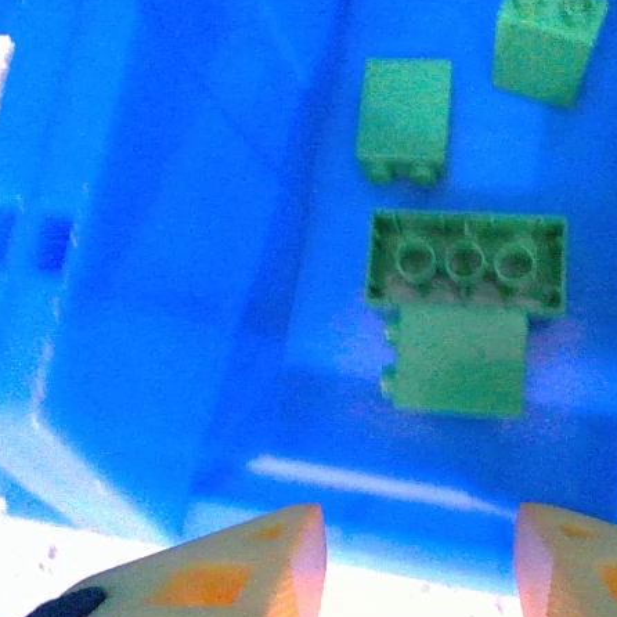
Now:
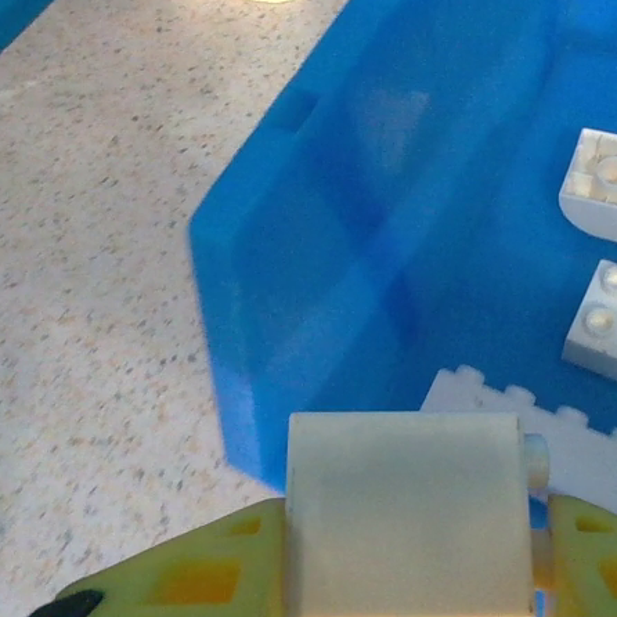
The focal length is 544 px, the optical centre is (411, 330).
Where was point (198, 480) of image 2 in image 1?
out of view
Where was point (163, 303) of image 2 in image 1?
out of view
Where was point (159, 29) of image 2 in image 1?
out of view
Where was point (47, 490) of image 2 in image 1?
out of view
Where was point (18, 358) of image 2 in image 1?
out of view
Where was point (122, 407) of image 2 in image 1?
out of view
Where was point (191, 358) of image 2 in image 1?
out of view
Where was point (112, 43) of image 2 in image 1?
out of view
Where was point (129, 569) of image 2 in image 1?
on the gripper
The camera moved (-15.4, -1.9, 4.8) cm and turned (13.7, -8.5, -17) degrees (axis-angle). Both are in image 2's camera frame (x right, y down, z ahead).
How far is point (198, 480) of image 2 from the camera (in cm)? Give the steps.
In image 1: out of view, so can't triangulate
Depth ≈ 19.5 cm
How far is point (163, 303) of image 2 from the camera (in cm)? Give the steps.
In image 1: out of view, so can't triangulate
Depth ≈ 22.9 cm
